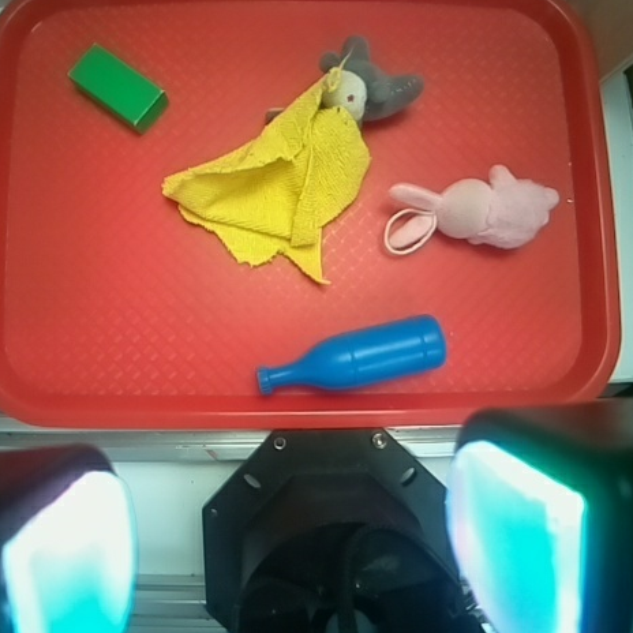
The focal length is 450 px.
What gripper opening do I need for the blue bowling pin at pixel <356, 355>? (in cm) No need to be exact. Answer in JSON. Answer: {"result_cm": 3}
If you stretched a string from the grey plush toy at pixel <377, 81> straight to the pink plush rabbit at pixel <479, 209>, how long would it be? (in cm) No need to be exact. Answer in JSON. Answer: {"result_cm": 9}
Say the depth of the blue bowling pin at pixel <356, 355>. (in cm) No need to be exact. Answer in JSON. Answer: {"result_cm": 26}
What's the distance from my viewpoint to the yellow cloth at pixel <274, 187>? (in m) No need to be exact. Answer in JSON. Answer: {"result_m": 0.27}
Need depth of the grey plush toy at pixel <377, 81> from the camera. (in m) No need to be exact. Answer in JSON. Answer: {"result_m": 0.25}
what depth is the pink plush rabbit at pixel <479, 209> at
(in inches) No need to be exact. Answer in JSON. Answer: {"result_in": 10}
